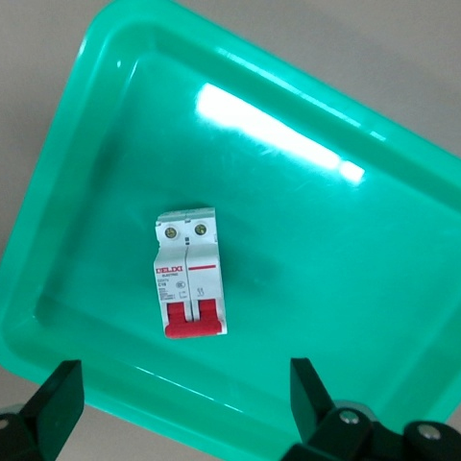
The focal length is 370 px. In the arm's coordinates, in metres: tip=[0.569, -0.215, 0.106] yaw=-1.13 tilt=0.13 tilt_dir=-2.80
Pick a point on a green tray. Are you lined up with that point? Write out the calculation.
Green tray: pixel (367, 244)
Spot straight below the gripper: (191, 320)
Gap right in the picture ≈ 0.122 m
Gap up in the picture ≈ 0.023 m
Picture right, in the arm's axes = (cos(yaw), sin(yaw)) = (cos(-1.13), sin(-1.13)) = (0.427, -0.904)
Picture up, in the arm's axes = (-sin(yaw), cos(yaw)) = (0.904, 0.427)
Move = gap right × picture right + gap up × picture up = 0.122 × (0.427, -0.904) + 0.023 × (0.904, 0.427) = (0.073, -0.100) m
New position = tip + move = (0.569, -0.215) + (0.073, -0.100) = (0.642, -0.315) m
Distance to move = √(0.073² + (-0.100)²) = 0.124 m
Lined up (within 0.02 m)? 0.124 ≥ 0.02, so no
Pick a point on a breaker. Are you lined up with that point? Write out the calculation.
Breaker: pixel (187, 268)
Spot straight below the gripper: (191, 320)
Gap right in the picture ≈ -0.002 m
Gap up in the picture ≈ 0.029 m
Picture right, in the arm's axes = (cos(yaw), sin(yaw)) = (cos(-1.13), sin(-1.13)) = (0.427, -0.904)
Picture up, in the arm's axes = (-sin(yaw), cos(yaw)) = (0.904, 0.427)
Move = gap right × picture right + gap up × picture up = -0.002 × (0.427, -0.904) + 0.029 × (0.904, 0.427) = (0.025, 0.014) m
New position = tip + move = (0.569, -0.215) + (0.025, 0.014) = (0.594, -0.201) m
Distance to move = √(0.025² + 0.014²) = 0.029 m
Lined up (within 0.02 m)? 0.029 ≥ 0.02, so no
